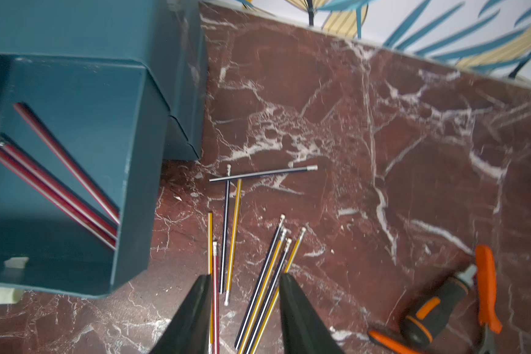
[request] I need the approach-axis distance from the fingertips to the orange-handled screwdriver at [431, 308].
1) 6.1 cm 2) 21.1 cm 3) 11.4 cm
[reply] 3
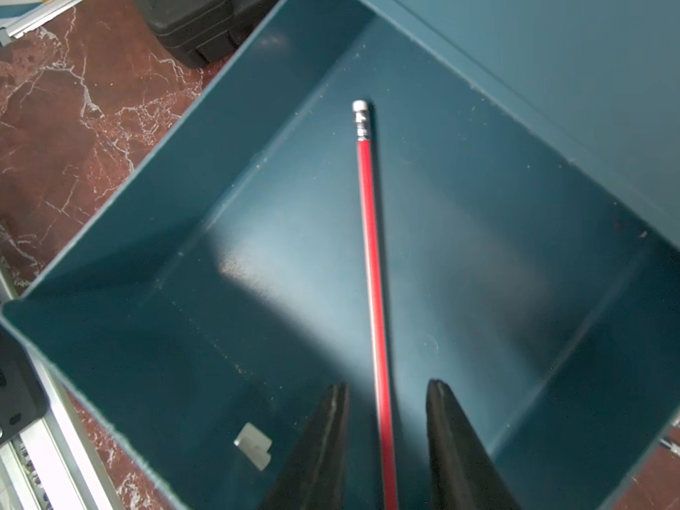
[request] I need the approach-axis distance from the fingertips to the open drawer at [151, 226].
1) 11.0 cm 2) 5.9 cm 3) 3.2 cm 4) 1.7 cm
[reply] 2
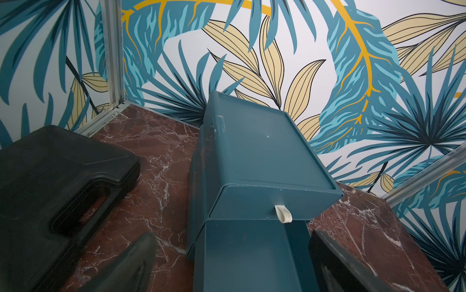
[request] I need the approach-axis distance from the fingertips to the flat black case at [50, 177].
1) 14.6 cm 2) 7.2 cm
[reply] 1
